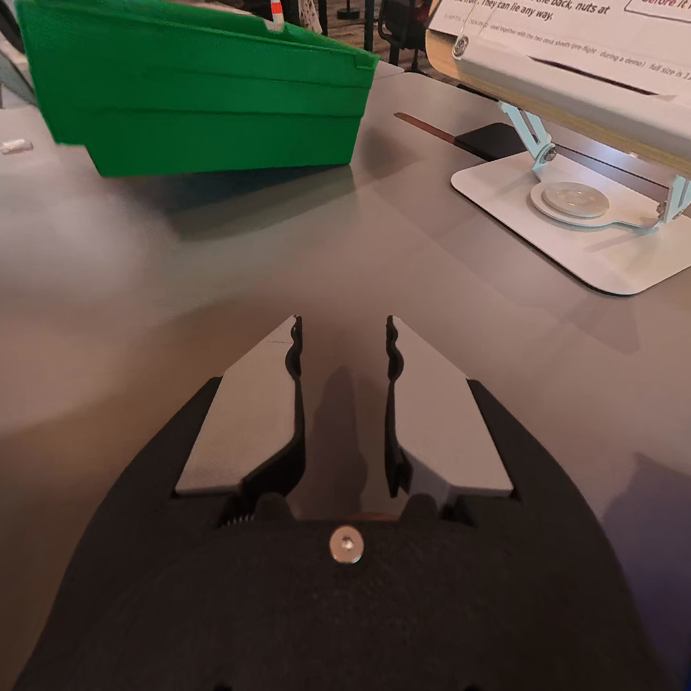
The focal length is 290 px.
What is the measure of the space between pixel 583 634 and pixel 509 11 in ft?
1.11

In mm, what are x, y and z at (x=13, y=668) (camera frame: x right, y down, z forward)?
(-143, 138, 124)

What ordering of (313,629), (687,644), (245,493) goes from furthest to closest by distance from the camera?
(687,644), (245,493), (313,629)

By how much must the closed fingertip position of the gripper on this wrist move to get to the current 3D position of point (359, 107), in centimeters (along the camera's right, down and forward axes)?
(1.6, -24.5, 16.3)

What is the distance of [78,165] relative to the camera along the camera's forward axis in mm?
378

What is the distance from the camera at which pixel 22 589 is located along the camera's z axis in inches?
5.48

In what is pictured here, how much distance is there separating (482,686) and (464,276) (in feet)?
0.85

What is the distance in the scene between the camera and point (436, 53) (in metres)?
0.26

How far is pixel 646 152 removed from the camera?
0.559 ft

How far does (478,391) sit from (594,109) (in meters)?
0.20

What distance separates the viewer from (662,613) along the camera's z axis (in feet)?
0.43

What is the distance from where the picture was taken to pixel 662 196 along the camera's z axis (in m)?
0.32

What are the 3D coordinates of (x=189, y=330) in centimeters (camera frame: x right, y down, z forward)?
(-12.1, -1.2, 22.6)

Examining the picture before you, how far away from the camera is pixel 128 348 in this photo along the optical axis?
217 millimetres

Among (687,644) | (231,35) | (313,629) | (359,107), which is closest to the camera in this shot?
(313,629)

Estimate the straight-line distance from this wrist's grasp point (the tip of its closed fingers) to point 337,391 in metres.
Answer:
0.06

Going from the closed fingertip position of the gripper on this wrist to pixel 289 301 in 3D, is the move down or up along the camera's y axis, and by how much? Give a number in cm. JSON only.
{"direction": "up", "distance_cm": 2.2}

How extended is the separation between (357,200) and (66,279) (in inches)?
11.44

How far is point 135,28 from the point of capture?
196mm

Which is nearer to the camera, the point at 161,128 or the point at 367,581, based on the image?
the point at 367,581

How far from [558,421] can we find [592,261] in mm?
170

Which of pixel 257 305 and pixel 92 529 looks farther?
pixel 257 305

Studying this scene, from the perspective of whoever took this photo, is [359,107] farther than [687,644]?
Yes

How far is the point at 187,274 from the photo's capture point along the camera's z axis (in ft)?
0.86

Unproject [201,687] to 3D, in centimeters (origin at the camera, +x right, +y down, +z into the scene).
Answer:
(-1.8, 4.3, 3.6)

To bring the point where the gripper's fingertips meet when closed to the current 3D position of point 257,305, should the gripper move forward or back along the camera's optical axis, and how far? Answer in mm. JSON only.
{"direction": "forward", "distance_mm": 87}

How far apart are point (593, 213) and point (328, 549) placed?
1.250ft
